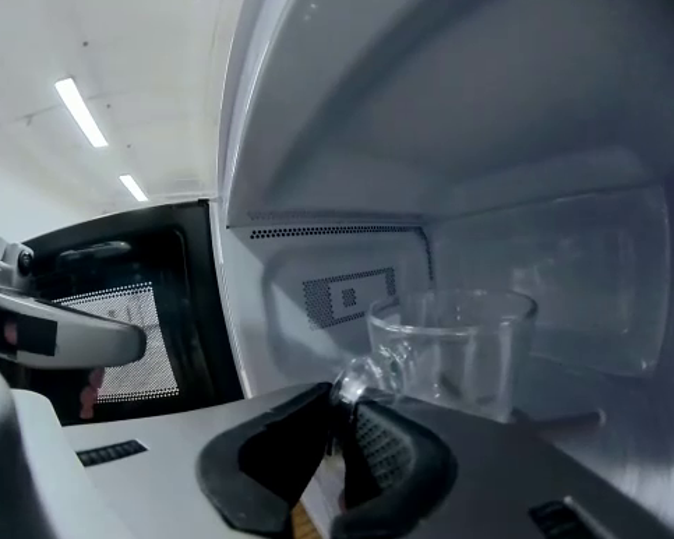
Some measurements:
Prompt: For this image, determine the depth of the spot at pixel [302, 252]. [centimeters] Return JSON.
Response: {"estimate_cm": 19.1}

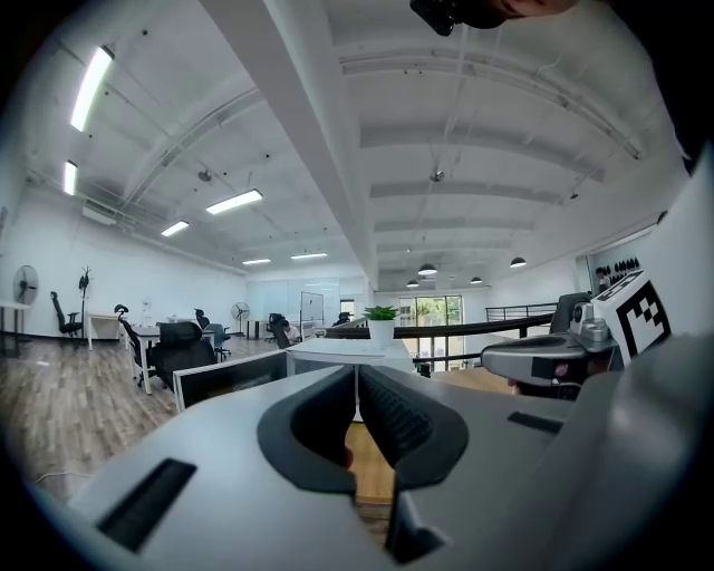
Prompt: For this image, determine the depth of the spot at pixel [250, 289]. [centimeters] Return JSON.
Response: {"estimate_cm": 644.5}

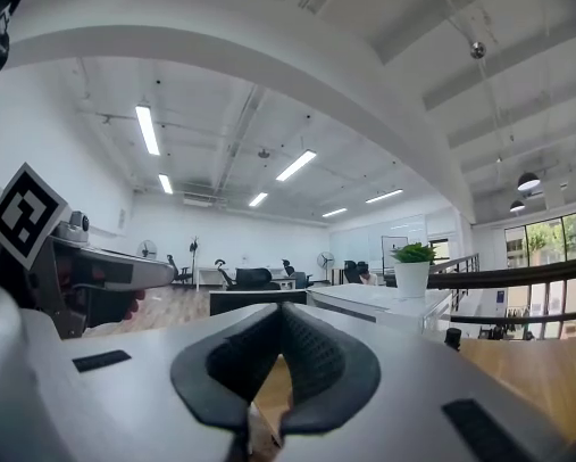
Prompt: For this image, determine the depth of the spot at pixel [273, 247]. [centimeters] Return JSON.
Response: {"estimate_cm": 664.7}

